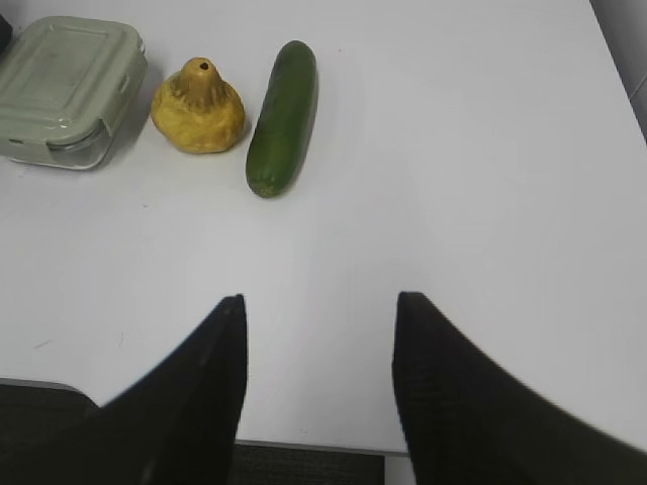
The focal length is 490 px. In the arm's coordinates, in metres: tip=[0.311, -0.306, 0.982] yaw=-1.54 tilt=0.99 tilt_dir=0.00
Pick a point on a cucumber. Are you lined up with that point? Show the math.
Cucumber: at (277, 152)
Going straight down, the gripper lands at: (294, 456)
Offset right in the image: about -0.019 m
Offset up in the image: about 0.210 m
Image right, in the arm's axes = (cos(yaw), sin(yaw)) = (cos(-1.54), sin(-1.54)) = (0.031, -1.000)
Image up, in the arm's axes = (-sin(yaw), cos(yaw)) = (1.000, 0.031)
Move = offset right * image right + offset up * image up = -0.019 * (0.031, -1.000) + 0.210 * (1.000, 0.031) = (0.209, 0.026) m
New position = tip + move = (0.311, -0.306) + (0.209, 0.026) = (0.520, -0.280) m
Length of the move = sqrt(0.209^2 + 0.026^2) = 0.211 m
Lined up (within 0.02 m)? 0.211 >= 0.02, so no
